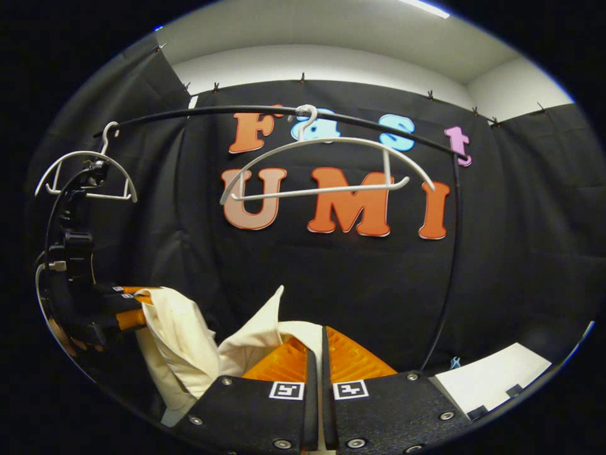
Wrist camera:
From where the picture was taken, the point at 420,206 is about 844 millimetres away.
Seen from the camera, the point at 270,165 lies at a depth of 927 millimetres.
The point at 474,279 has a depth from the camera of 806 millimetres.
